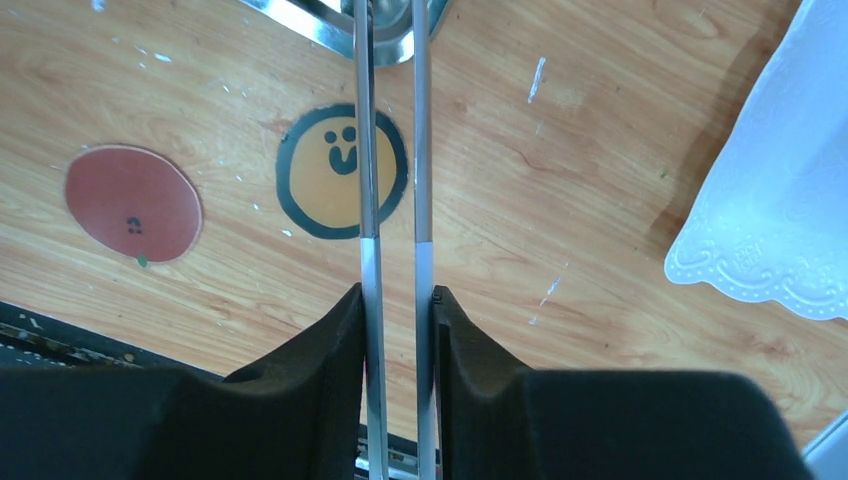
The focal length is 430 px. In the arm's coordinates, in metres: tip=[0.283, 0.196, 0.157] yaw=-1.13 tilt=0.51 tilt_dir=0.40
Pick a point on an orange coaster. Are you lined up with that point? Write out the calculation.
Orange coaster: at (320, 185)
Where the gripper would land: (406, 191)
Gap right in the image ≈ -0.055 m
Gap up in the image ≈ 0.005 m
Image right, in the arm's axes = (cos(yaw), sin(yaw)) = (cos(-1.13), sin(-1.13)) = (0.427, -0.904)
Image up, in the arm's axes = (-sin(yaw), cos(yaw)) = (0.904, 0.427)
Move = gap right · image right + gap up · image up = -0.055 · (0.427, -0.904) + 0.005 · (0.904, 0.427) = (-0.019, 0.052) m
Goal = tip + move = (0.283, 0.196) + (-0.019, 0.052) = (0.264, 0.248) m
Distance to move = √((-0.019)² + 0.052²) = 0.055 m
Lined up (within 0.02 m)? 0.055 ≥ 0.02, so no
